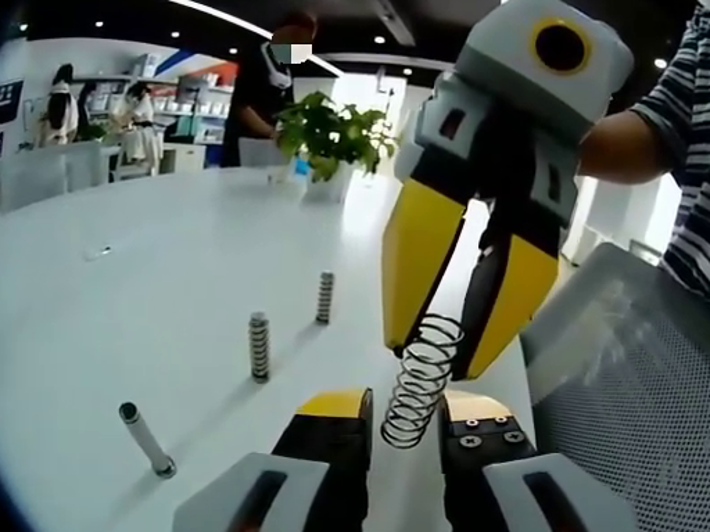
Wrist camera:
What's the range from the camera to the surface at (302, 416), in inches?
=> 3.3 in.
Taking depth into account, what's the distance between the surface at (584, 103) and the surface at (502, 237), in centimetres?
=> Just about 8.7 cm.
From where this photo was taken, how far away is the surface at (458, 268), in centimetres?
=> Its depth is about 52.3 cm.
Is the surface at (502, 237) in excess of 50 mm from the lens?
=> yes
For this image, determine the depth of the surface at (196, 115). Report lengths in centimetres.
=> 321.9 cm from the camera.
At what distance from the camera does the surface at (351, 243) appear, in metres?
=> 0.548 m or so.
